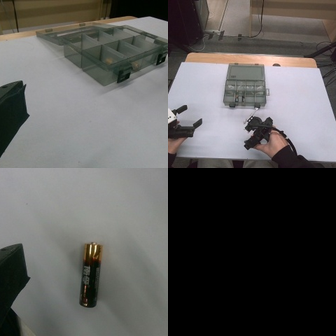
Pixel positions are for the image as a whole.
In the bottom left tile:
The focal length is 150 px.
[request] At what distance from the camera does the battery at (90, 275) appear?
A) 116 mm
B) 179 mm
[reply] A
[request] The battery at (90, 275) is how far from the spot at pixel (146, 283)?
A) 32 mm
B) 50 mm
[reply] B
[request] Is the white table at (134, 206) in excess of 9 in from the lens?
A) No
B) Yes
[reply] A
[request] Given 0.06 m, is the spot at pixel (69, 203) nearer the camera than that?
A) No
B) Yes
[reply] A
